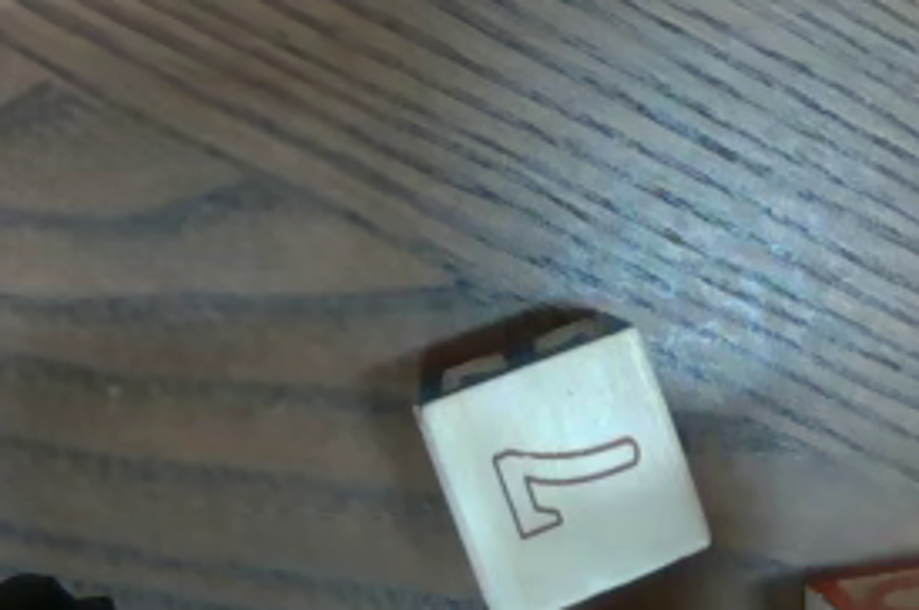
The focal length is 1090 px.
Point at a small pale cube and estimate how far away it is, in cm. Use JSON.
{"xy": [548, 427], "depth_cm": 13.5}
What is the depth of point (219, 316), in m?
0.159
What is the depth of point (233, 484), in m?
0.159
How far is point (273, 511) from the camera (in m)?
0.160
